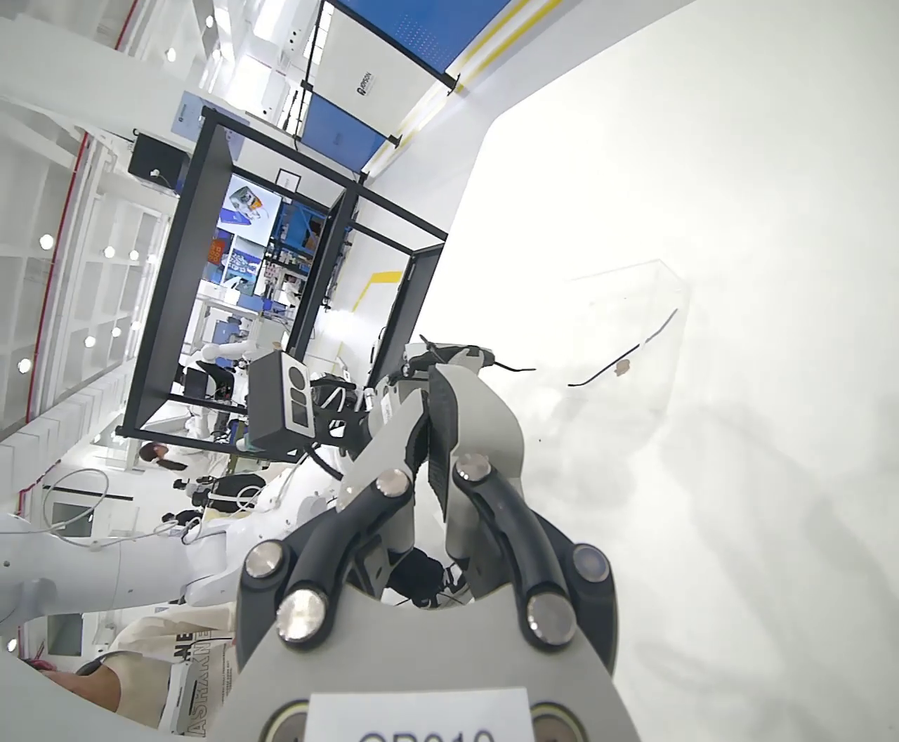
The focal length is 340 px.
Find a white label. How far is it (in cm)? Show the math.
Position in the image: (460, 714)
Edge pixels: (309, 714), (529, 714)
Size in the image = 529 - 309 = 220 px
Physical size ~ 3.1 cm
Distance from the camera = focal length * physical size / size in the image = 340 * 3.1 / 220 = 4.8 cm
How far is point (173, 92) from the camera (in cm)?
298.3
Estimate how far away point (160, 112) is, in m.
3.020
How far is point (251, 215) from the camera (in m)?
3.787
